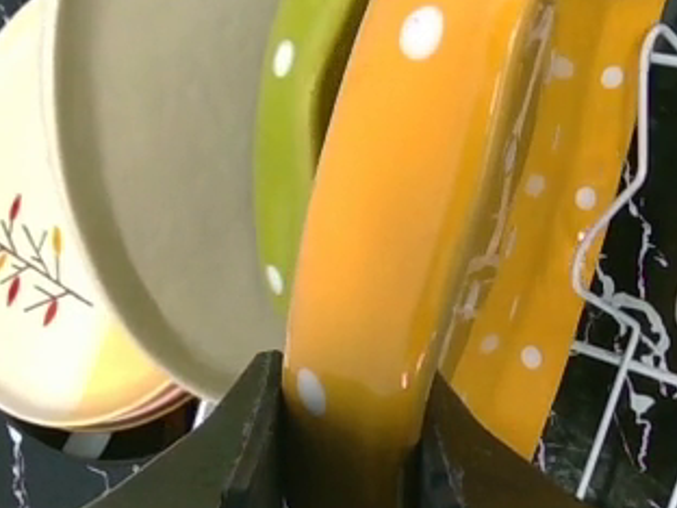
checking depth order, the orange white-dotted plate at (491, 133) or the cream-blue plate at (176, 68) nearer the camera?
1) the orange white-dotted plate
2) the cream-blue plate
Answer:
1)
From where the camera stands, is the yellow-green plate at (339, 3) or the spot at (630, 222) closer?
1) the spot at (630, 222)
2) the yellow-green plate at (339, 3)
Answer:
2)
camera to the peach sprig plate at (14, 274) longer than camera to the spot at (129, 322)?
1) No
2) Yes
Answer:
2)
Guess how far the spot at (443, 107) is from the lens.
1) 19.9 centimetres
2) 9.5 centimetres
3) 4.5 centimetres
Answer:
2)
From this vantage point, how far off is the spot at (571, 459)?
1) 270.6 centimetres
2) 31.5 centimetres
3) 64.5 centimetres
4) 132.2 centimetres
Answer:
2)
